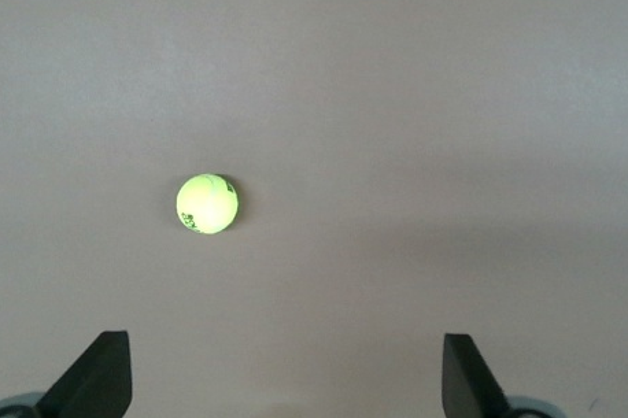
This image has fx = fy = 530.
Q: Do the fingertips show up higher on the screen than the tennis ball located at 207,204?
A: no
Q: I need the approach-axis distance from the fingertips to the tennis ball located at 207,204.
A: 42.4 cm
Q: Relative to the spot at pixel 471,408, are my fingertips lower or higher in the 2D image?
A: higher
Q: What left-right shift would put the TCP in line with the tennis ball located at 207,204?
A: 11.4 cm left
